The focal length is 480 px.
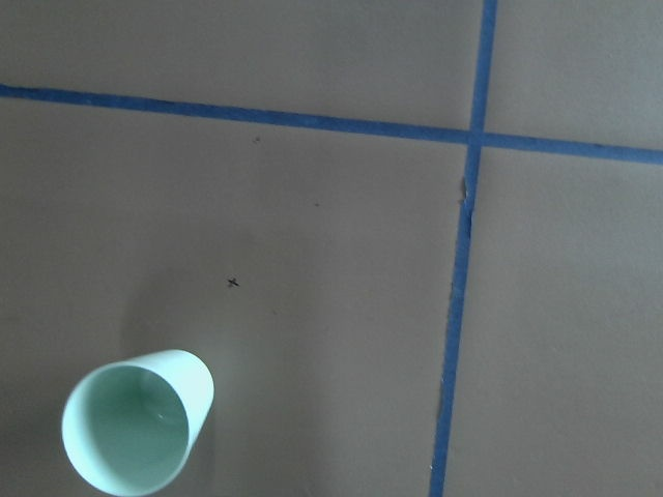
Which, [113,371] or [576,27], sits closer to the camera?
[113,371]

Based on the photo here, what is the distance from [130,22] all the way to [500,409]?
15.56 inches

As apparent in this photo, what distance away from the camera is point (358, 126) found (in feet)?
1.152

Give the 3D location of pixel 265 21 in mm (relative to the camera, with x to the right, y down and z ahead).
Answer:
(-49, -166, 352)

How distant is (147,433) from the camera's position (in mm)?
333

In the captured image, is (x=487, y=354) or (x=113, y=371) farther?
(x=487, y=354)

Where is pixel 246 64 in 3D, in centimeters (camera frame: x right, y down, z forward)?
(-6.4, -13.4, 35.3)

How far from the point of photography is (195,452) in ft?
1.164

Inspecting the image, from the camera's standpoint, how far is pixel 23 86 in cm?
35.8

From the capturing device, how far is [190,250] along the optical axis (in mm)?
354

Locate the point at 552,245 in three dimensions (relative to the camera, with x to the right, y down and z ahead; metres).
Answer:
(0.159, -0.001, 0.347)

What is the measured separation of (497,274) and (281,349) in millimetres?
167

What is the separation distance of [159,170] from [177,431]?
0.190 meters

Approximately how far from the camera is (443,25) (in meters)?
0.349

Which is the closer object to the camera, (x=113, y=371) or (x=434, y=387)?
(x=113, y=371)

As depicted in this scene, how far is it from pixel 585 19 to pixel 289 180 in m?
0.245

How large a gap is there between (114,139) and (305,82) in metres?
0.148

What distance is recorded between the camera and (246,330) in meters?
0.353

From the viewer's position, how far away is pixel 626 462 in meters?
0.345

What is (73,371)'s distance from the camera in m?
0.357

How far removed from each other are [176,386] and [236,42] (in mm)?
245
